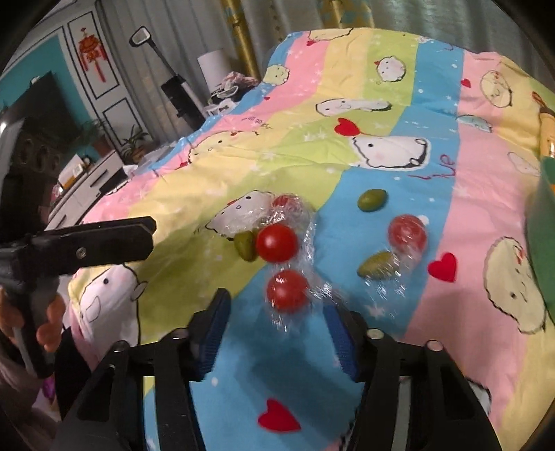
From where this photo was taken, how far away is the green fruit near (246, 246)? A rough figure will do. Spell it out. -> Seven inches
Across, is the bare tomato near (277, 243) bigger than 3 inches? Write 1 for yes and 0 for no. -> 0
